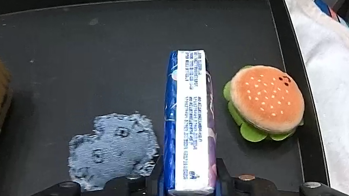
Please tell me the depth of the blue tissue pack @ column 191, row 119 as seen from the camera. Report lengths in cm. 11.6cm.
Depth of the burger plush @ column 264, row 103 from the viewer? Report lengths in cm. 20.2cm.
Any idea how wide the burger plush @ column 264, row 103 is? Report lengths in cm. 5.3cm.
